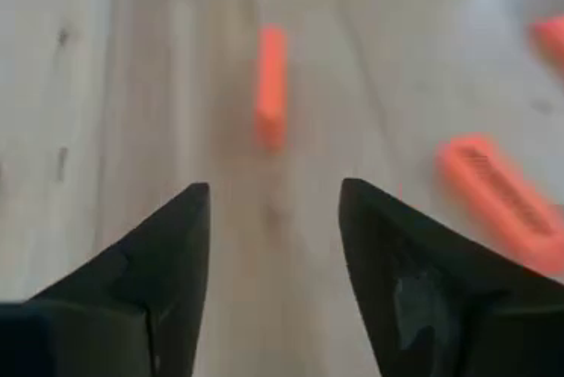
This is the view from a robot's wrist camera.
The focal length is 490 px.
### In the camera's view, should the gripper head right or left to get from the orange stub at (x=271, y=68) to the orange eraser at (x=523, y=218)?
right

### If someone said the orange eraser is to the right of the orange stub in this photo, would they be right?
yes

